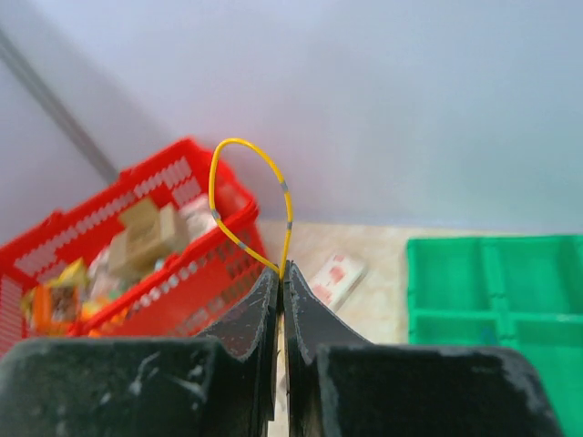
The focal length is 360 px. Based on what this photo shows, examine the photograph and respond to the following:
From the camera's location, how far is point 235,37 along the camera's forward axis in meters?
0.558

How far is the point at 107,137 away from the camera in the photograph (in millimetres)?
851

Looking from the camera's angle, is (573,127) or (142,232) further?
(142,232)

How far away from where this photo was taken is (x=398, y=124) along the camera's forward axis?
0.577 m

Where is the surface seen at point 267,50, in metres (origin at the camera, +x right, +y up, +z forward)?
(-0.038, 0.268, 0.556)

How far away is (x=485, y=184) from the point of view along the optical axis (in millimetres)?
606

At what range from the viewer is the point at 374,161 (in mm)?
648

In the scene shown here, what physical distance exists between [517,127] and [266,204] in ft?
1.694

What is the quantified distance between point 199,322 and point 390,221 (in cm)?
42.2

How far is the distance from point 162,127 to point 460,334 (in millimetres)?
686

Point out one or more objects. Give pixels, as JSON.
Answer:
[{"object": "single yellow wire", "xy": [212, 193]}]

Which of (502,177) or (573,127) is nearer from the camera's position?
(573,127)

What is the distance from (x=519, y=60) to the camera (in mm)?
453

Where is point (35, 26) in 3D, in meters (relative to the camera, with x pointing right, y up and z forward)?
(-0.482, 0.368, 0.666)

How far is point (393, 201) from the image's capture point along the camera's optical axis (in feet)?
2.313

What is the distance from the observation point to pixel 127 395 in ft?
0.100

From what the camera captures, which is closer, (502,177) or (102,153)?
(502,177)

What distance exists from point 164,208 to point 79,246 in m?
0.182
